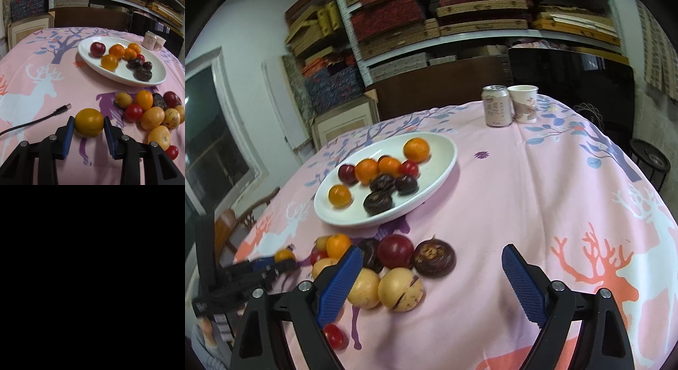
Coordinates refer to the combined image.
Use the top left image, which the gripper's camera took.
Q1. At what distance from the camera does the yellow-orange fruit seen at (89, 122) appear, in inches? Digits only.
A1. 4.1

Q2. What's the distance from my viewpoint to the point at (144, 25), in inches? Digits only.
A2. 75.9

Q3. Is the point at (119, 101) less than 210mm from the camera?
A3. yes

